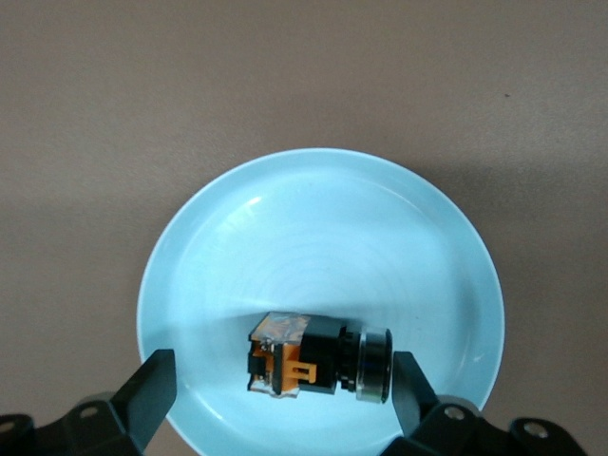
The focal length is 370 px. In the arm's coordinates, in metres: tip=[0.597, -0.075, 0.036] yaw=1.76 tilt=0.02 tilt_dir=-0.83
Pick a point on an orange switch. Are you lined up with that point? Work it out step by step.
Orange switch: at (317, 358)
Where the gripper would land: (284, 366)
Error right in the image ≈ 0.015 m
Error up in the image ≈ 0.003 m
Image right, in the arm's axes = (cos(yaw), sin(yaw)) = (cos(1.76), sin(1.76)) = (-0.188, 0.982)
Image up, in the arm's axes = (-sin(yaw), cos(yaw)) = (-0.982, -0.188)
Move = error right × image right + error up × image up = 0.015 × (-0.188, 0.982) + 0.003 × (-0.982, -0.188) = (-0.006, 0.014) m
Goal = tip + move = (0.597, -0.075) + (-0.006, 0.014) = (0.591, -0.061) m
Distance to move = √((-0.006)² + 0.014²) = 0.015 m
Lined up (within 0.02 m)? 0.015 < 0.02, so yes
